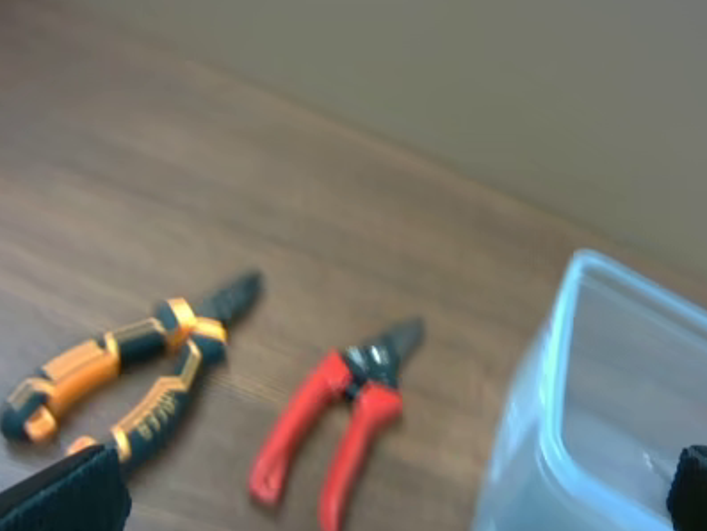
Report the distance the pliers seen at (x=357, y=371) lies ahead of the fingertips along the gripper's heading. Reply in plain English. The pliers seen at (x=357, y=371): 195 mm.
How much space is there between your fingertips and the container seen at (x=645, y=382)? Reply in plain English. My estimate: 311 mm.
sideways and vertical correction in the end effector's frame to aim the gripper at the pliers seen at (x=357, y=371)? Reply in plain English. The sideways and vertical offset from the gripper's axis to the pliers seen at (x=357, y=371) is 26 mm to the left and 122 mm down.
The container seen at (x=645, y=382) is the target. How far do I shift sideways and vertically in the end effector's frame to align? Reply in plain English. To line the gripper up with the container seen at (x=645, y=382) in its own frame, it should move 152 mm to the right and 152 mm down.
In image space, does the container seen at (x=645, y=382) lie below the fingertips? No.
